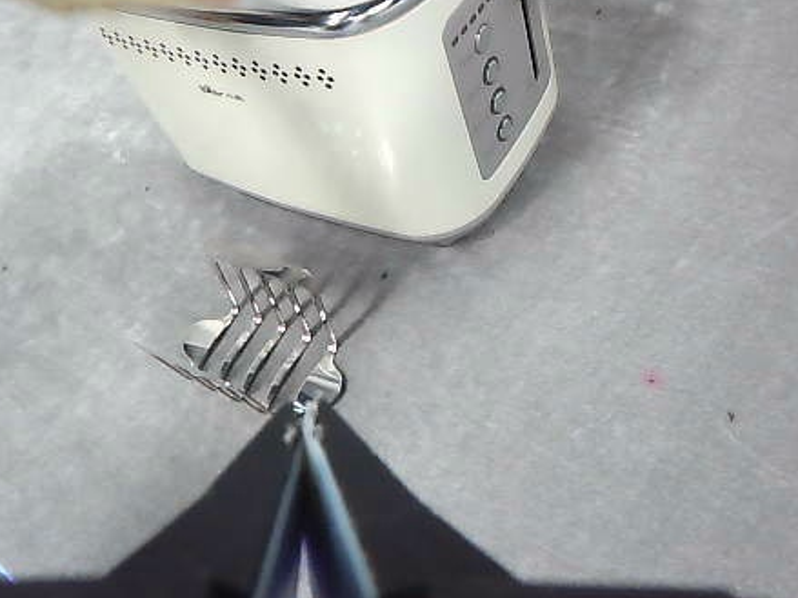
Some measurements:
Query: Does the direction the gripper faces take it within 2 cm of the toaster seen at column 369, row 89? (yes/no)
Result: no
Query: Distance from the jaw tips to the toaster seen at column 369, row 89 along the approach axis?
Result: 27.4 cm
